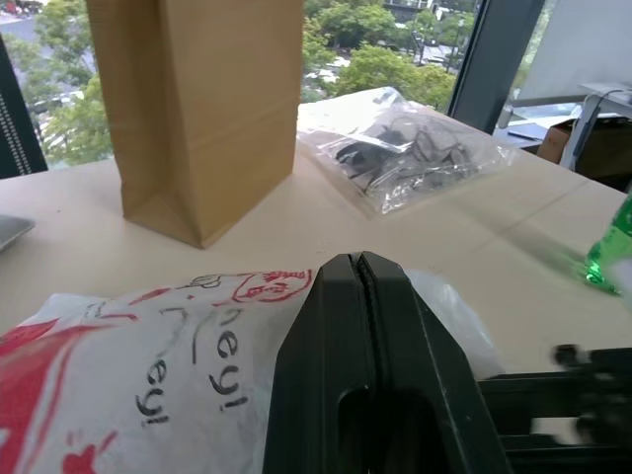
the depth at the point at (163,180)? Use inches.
That's 13.7 in.
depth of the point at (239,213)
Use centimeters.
Its depth is about 41.0 cm.
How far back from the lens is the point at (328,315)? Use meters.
Roughly 0.068 m.
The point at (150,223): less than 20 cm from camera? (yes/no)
no
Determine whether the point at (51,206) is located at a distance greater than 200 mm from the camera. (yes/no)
yes
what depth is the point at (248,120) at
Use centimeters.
It's roughly 36.5 cm from the lens.
